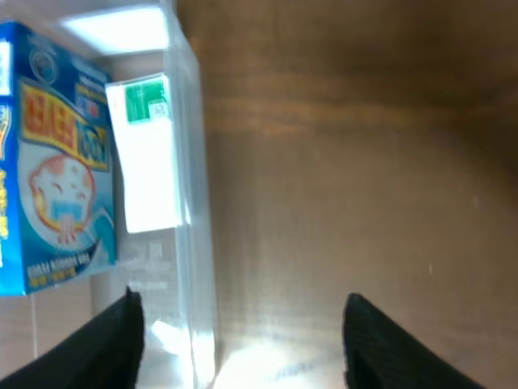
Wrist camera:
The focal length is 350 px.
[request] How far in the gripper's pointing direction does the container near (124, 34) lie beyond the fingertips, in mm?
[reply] 236 mm
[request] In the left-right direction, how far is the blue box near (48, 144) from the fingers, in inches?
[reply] Left 5 in
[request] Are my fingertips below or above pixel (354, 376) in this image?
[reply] Above
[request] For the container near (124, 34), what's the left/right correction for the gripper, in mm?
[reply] Left 97 mm
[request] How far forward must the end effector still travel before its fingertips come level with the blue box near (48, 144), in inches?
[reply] 6 in
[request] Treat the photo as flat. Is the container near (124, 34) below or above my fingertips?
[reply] Above
